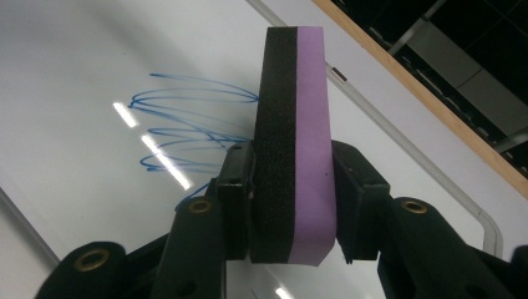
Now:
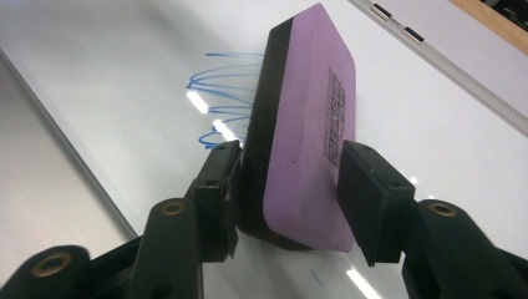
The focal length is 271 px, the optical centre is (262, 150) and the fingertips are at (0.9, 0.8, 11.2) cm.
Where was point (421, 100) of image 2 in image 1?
[345, 131]
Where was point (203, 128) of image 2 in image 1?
[145, 150]
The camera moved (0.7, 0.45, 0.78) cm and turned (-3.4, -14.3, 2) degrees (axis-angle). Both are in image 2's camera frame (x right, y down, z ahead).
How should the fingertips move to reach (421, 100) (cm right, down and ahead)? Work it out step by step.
Same point in image 1: (345, 131)
Lens distortion: small
With the camera's turn undone = (345, 131) rotated by (3.4, 14.3, -2) degrees = (427, 107)
Parallax in y = 107 - 100 = 7 px, too small to triangulate
Depth by eye: about 19.0 cm
Right of the camera = (x - centre x) * depth / focal length = (421 - 262) * 19.0 / 271 = 11.1 cm
Down from the camera = (y - centre y) * depth / focal length = (100 - 150) * 19.0 / 271 = -3.5 cm
From the fingertips = (right, down, depth) - fingertips = (11.1, -3.5, 19.0) - (0.9, 0.8, 11.2) = (10.2, -4.3, 7.8) cm
Would closing now pinch that exact spot? no
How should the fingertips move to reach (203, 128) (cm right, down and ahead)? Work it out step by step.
Same point in image 1: (145, 150)
Lens distortion: small
With the camera's turn undone = (145, 150) rotated by (3.4, 14.3, -2) degrees = (219, 137)
Parallax in x = 219 - 203 = 16 px
Pixels from centre = 219 - 262 = -43 px
Depth = (focal length * move right - pixels from centre * move ahead) / parallax = (271 * 0.7 - (-43) * 0.78) / 16 = (189.7 - (-33.54)) / 16 = 223.24 / 16 = 14.0 cm
Right of the camera = (x - centre x) * depth / focal length = (203 - 262) * 14.0 / 271 = -3.0 cm
Down from the camera = (y - centre y) * depth / focal length = (128 - 150) * 14.0 / 271 = -1.1 cm
From the fingertips = (right, down, depth) - fingertips = (-3.0, -1.1, 14.0) - (0.9, 0.8, 11.2) = (-3.9, -1.9, 2.8) cm
Would closing now pinch that exact spot? no
